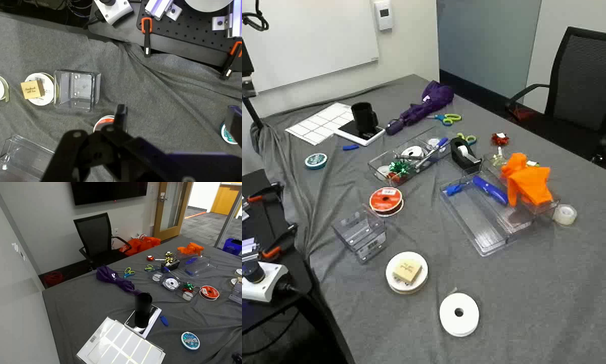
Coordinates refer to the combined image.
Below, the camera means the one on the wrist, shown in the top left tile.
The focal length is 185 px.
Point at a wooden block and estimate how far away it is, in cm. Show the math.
Location: (31, 89)
Edge pixels: (22, 92), (43, 86)
Size in pixels = √((43 - 22)² + (92 - 86)²) = 22 px
Real size ≈ 6.1 cm
Distance from the camera = focal length · real size / size in pixels = 185 · 6.1 / 22 = 51.3 cm
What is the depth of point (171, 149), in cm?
58.7
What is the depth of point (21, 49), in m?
0.569
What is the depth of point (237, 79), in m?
0.513
